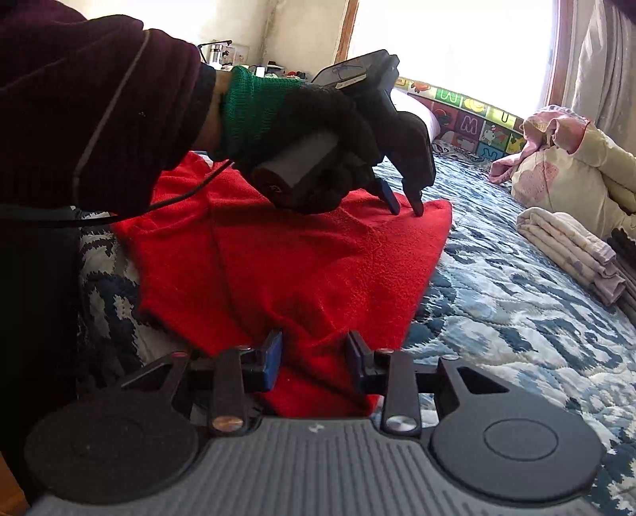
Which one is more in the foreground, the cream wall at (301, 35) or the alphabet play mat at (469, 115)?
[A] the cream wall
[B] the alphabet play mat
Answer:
B
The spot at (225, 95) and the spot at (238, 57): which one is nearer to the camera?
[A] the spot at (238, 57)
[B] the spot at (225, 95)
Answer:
B
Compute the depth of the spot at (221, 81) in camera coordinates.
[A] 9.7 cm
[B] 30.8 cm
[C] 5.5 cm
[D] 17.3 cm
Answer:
D
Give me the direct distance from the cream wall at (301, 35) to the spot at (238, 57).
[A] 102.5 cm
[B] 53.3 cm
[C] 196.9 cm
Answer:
B
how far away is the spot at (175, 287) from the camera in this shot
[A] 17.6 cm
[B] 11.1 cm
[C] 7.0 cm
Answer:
A
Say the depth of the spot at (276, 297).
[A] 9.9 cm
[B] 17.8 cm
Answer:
B
